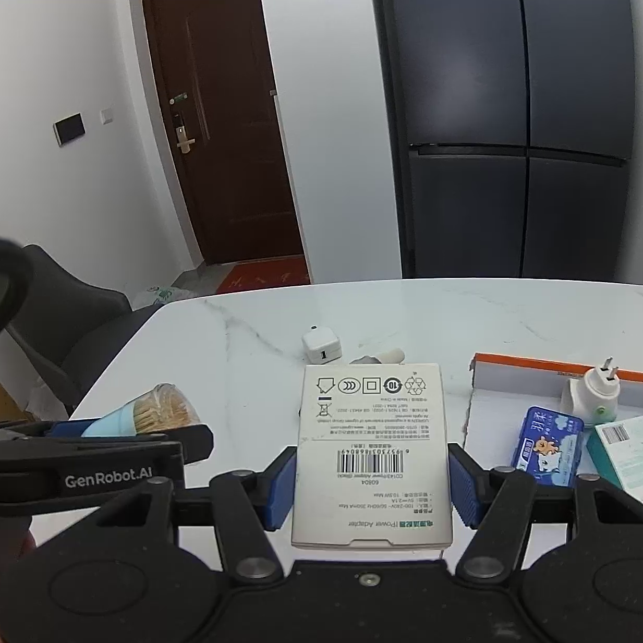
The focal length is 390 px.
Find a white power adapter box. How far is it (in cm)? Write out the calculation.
Location: (371, 482)
Edges: (297, 458), (447, 455)
Apparent size = √((447 − 297)² + (458 − 455)²) = 150 px
True size ≈ 5.1 cm
Distance from the camera = focal length × true size / apparent size = 390 × 5.1 / 150 = 13.3 cm
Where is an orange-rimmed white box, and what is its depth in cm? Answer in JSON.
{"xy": [507, 385], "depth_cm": 40.1}
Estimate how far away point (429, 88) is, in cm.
98.3
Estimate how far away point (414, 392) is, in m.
0.14
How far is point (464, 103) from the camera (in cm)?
99.9
